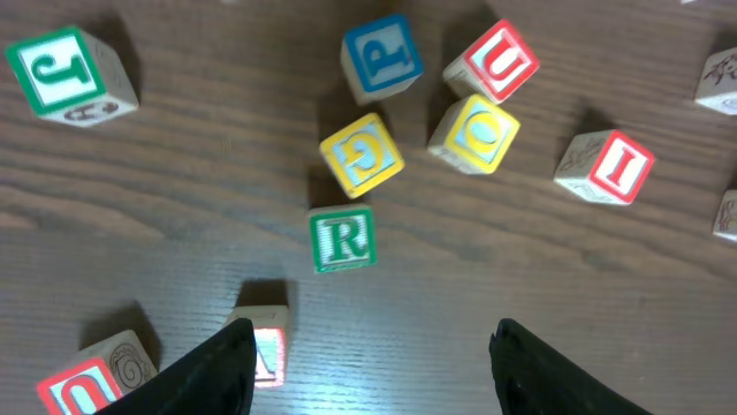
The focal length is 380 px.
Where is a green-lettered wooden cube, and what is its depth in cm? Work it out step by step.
Location: (341, 225)
Opposite edges: (339, 208), (346, 269)
Size in the image = sqrt((346 - 339)^2 + (269 - 208)^2) = 61 px
True size: about 2.9 cm
Distance from the camera = focal length * true size / size in the image = 380 * 2.9 / 61 = 18.1 cm
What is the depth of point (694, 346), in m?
0.25
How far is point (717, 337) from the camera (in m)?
0.25
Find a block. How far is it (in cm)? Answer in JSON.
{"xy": [67, 67], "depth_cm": 15.4}
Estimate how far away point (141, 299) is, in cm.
19.5
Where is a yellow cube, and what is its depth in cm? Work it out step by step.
Location: (359, 150)
Opposite edges: (345, 127), (379, 183)
Size in the image = sqrt((379 - 345)^2 + (183 - 127)^2) = 66 px
True size: about 3.0 cm
Distance from the camera = focal length * true size / size in the image = 380 * 3.0 / 66 = 17.3 cm
